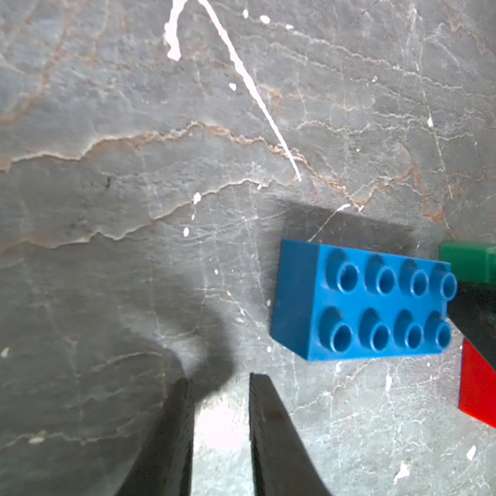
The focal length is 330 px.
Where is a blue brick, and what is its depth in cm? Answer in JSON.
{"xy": [362, 307], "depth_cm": 10.2}
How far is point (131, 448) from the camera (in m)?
0.091
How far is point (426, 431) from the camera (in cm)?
14.6
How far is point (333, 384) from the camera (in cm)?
12.2
